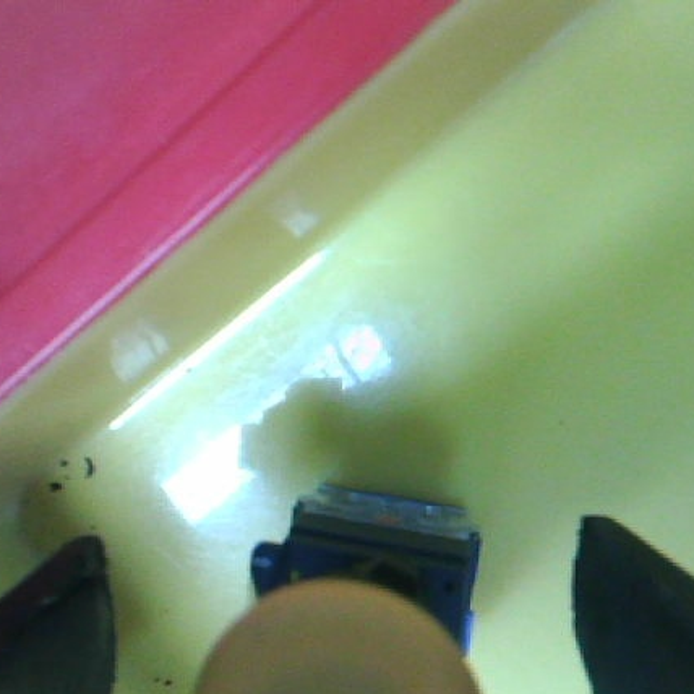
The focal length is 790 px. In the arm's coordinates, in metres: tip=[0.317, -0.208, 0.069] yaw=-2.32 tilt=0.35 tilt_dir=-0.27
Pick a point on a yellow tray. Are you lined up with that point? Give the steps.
Yellow tray: pixel (542, 291)
Where the gripper would land: (348, 587)
Error right in the image ≈ 0.033 m
Error up in the image ≈ 0.044 m
Image right, in the arm's axes = (cos(yaw), sin(yaw)) = (cos(-2.32), sin(-2.32)) = (-0.681, -0.732)
Image up, in the arm's axes = (-sin(yaw), cos(yaw)) = (0.732, -0.681)
Move = error right × image right + error up × image up = 0.033 × (-0.681, -0.732) + 0.044 × (0.732, -0.681) = (0.010, -0.054) m
Target = tip + move = (0.317, -0.208) + (0.010, -0.054) = (0.327, -0.262) m
Distance to move = √(0.010² + (-0.054)²) = 0.055 m
Lined up (within 0.02 m)? 0.055 ≥ 0.02, so no
